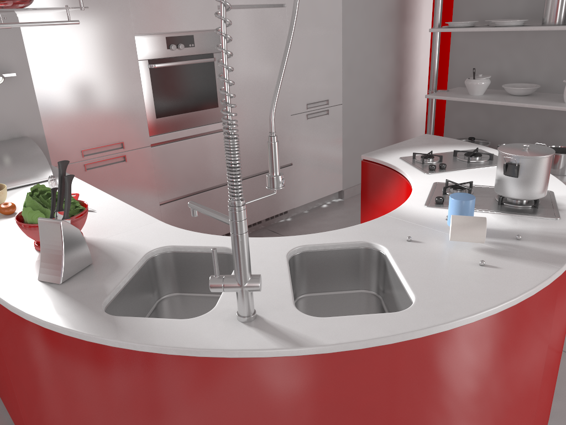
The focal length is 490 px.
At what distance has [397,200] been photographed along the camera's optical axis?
2.39 m

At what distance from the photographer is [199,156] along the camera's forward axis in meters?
3.32

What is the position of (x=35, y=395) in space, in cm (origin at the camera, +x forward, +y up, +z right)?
(144, -54, -73)

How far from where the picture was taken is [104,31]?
271 cm

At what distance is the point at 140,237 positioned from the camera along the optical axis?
1.71m

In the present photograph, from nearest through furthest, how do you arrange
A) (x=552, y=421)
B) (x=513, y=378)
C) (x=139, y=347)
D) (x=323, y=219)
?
(x=139, y=347)
(x=513, y=378)
(x=552, y=421)
(x=323, y=219)

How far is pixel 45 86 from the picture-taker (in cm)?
257

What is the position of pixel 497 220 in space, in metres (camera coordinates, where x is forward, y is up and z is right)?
(1.70, -0.03, 0.74)

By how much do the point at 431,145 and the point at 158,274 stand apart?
1.71m

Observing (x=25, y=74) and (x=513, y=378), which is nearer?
(x=513, y=378)

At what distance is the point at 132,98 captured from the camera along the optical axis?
2.90 m

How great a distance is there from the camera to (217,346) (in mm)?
1115

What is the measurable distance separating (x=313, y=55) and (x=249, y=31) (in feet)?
2.15

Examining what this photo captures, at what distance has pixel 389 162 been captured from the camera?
7.94 feet

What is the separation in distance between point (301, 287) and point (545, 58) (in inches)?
129

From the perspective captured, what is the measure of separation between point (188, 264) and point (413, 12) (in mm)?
3823

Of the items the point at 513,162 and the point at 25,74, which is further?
the point at 25,74

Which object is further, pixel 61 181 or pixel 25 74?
pixel 25 74

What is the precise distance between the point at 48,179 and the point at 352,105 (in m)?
2.73

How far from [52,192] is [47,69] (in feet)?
4.65

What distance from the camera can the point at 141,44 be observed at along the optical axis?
113 inches

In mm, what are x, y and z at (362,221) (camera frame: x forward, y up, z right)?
(2698, -47, 437)

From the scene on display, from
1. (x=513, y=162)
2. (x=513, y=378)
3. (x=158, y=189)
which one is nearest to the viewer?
(x=513, y=378)
